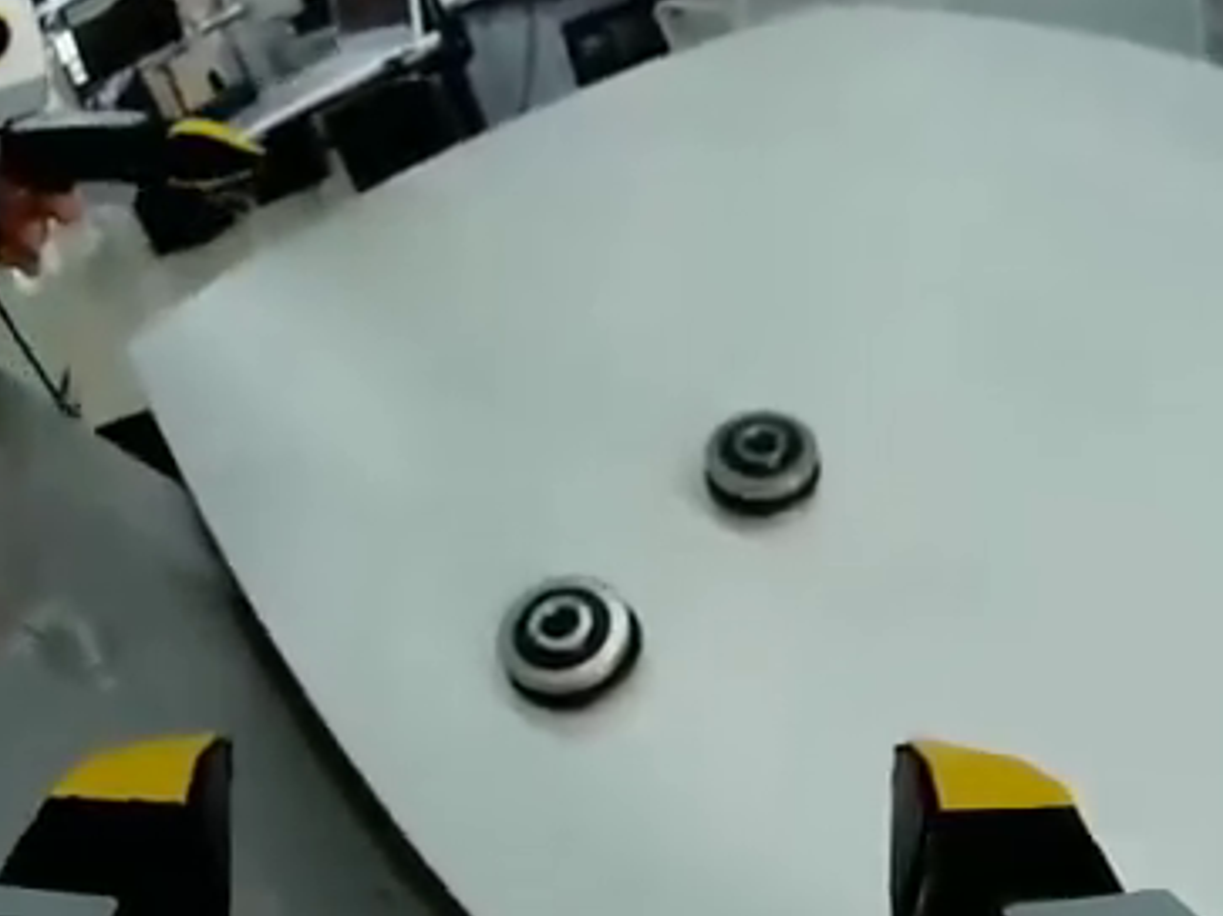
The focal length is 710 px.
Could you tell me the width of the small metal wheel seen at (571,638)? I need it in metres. 0.041 m.
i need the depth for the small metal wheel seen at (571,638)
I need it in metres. 0.203 m.
